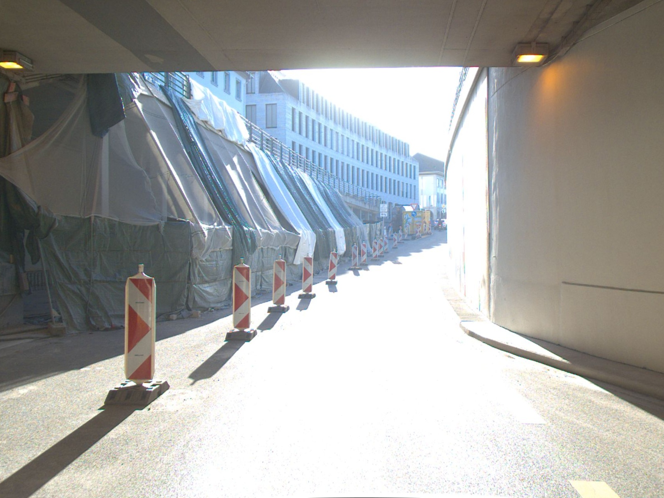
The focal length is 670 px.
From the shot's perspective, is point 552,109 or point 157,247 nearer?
point 552,109

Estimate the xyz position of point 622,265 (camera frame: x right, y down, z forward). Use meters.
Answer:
(3.80, 0.21, 8.61)

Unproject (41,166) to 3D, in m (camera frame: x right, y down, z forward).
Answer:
(-5.31, -1.44, 12.51)

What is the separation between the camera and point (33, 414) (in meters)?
6.32

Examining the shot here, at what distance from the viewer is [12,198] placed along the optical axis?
1142cm

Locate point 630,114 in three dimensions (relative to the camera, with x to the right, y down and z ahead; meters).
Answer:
(3.83, -1.64, 8.43)

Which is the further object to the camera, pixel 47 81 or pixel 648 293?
pixel 47 81

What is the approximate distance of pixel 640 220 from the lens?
27.2ft

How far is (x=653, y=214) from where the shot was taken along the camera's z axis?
309 inches

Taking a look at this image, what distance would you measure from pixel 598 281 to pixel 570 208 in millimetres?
1167

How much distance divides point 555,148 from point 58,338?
8526 mm

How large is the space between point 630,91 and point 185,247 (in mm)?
9517

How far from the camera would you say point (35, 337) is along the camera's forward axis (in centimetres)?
1093

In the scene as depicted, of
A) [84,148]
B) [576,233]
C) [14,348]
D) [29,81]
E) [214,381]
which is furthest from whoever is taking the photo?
[84,148]

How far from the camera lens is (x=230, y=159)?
22760mm

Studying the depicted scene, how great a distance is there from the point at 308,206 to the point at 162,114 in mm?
17306

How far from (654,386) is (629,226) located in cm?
217

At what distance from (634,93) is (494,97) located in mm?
5021

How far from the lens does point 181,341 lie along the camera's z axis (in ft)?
36.5

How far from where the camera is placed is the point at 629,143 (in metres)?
8.46

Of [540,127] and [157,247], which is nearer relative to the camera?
[540,127]

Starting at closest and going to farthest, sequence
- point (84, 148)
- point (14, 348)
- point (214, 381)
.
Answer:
point (214, 381), point (14, 348), point (84, 148)

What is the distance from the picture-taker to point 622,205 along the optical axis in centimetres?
839
